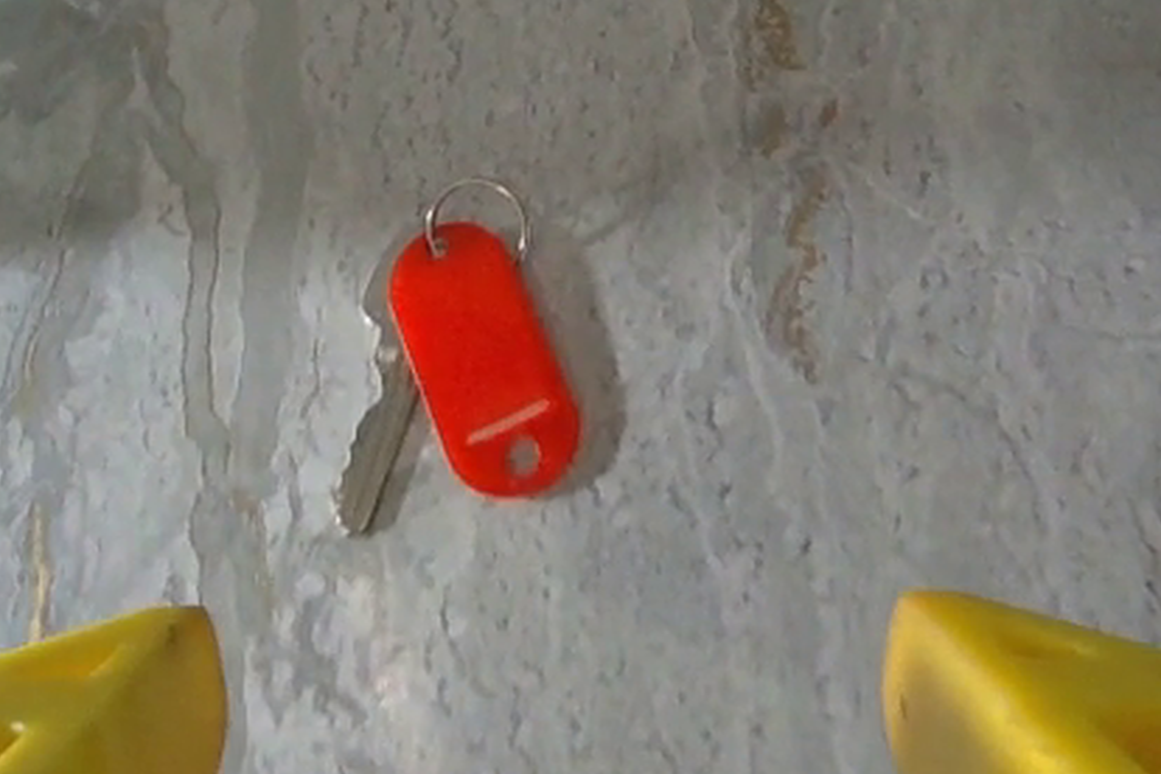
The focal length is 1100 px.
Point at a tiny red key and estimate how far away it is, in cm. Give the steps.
Pixel: (492, 379)
Edge pixels: (417, 381), (542, 329)
Size in pixels = sqrt((542 - 417)**2 + (381 - 329)**2) = 135 px
Physical size ~ 2.2 cm
Distance from the camera = focal length * physical size / size in pixels = 1100 * 2.2 / 135 = 17.9 cm
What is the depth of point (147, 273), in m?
0.211
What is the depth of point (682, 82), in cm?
19.2
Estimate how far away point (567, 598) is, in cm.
16.3
